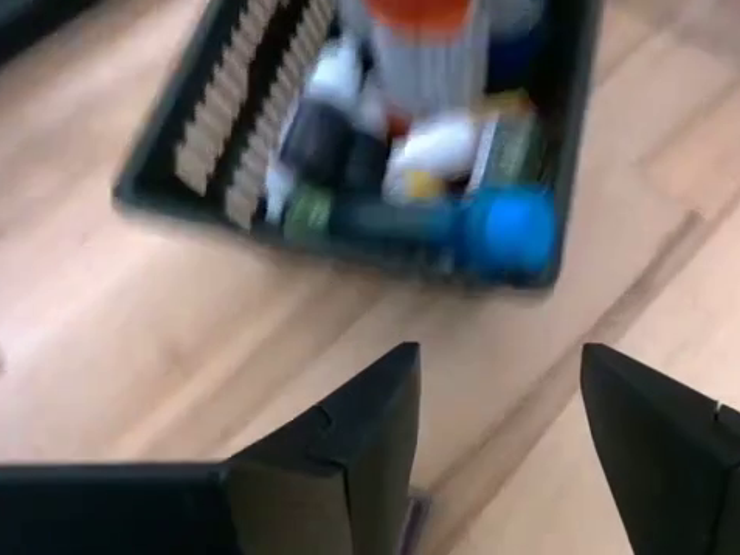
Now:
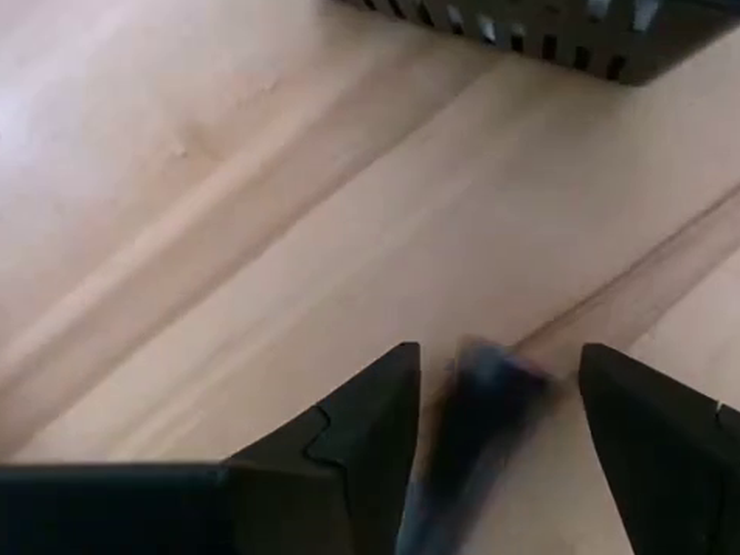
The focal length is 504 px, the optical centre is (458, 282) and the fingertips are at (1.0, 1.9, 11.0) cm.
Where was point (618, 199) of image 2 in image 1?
[485, 373]
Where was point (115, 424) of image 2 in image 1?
out of view
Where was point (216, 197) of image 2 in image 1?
[196, 395]
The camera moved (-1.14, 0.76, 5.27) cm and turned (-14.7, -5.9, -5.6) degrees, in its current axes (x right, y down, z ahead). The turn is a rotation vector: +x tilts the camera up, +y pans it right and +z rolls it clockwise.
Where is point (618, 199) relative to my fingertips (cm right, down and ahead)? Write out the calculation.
In image 1: (485, 373)
Lens distortion: small
Corrected for the turn = (485, 373) rotated by (14.7, 5.9, 5.6) degrees = (534, 248)
Parallax in x = 534 − 618 = -84 px
Pixels from centre = 534 − 458 = 76 px
Depth = (focal length × move right − pixels from centre × move ahead) ÷ parallax = (504 × (-1.14) − 76 × 5.27) ÷ (-84) = (-574.56 − 400.52) ÷ (-84) = -975.08 ÷ (-84) = 11.6 cm
Right of the camera = (x − centre x) × depth ÷ focal length = (618 − 458) × 11.6 ÷ 504 = 3.7 cm
Down from the camera = (y − centre y) × depth ÷ focal length = (199 − 282) × 11.6 ÷ 504 = -1.9 cm
From the fingertips = (right, down, depth) − fingertips = (3.7, -1.9, 11.6) − (1.0, 1.9, 11.0) = (2.7, -3.8, 0.6) cm
If I closed now, would that point be between the fingertips? no
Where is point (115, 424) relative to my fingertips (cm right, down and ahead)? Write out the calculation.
In image 1: out of view, so can't triangulate
Estimated depth ≈ 12.0 cm
Right of the camera = (x − centre x) × depth ÷ focal length = (115 − 458) × 12.0 ÷ 504 = -8.2 cm
Down from the camera = (y − centre y) × depth ÷ focal length = (424 − 282) × 12.0 ÷ 504 = 3.4 cm
From the fingertips = (right, down, depth) − fingertips = (-8.2, 3.4, 12.0) − (1.0, 1.9, 11.0) = (-9.2, 1.5, 1.0) cm
If I closed now, would that point be between the fingertips? no
